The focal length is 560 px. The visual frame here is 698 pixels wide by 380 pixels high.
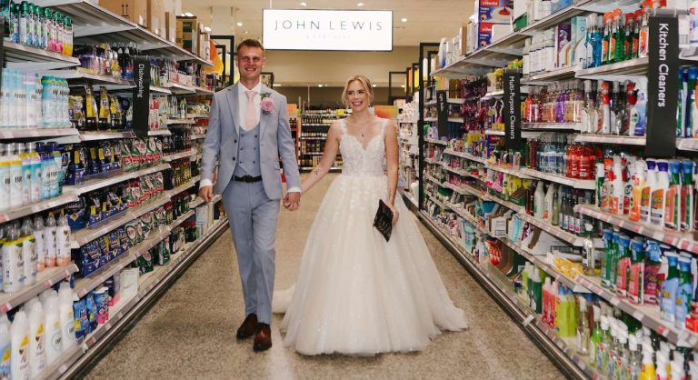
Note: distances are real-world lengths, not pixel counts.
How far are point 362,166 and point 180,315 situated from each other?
176 cm

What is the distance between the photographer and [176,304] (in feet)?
14.6

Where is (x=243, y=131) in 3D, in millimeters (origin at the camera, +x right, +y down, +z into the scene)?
(-659, -365, 3502)

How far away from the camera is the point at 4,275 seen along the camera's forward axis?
2535mm

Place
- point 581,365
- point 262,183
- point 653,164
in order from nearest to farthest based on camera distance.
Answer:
point 653,164 → point 581,365 → point 262,183

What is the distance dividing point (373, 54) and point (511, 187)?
622 inches

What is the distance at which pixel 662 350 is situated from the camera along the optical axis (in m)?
2.41

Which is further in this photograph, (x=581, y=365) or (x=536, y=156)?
(x=536, y=156)

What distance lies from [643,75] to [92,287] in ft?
11.0

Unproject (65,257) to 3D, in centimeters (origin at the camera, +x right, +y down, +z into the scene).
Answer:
(-154, 37, 307)

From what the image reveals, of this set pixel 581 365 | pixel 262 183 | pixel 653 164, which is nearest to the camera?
pixel 653 164

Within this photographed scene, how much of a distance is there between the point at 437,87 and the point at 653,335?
566 cm

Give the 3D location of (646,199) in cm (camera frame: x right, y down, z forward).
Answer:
(133, 4, 252)

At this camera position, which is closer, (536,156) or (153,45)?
(536,156)

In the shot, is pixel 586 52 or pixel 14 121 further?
pixel 586 52

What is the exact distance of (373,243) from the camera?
3545mm

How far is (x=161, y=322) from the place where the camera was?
13.2ft

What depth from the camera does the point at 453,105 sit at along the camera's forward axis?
24.3 ft

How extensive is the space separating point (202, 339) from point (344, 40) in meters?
6.02

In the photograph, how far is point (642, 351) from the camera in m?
2.52

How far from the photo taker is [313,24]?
864 centimetres

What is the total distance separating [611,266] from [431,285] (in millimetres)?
1281

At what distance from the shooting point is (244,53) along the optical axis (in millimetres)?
3424
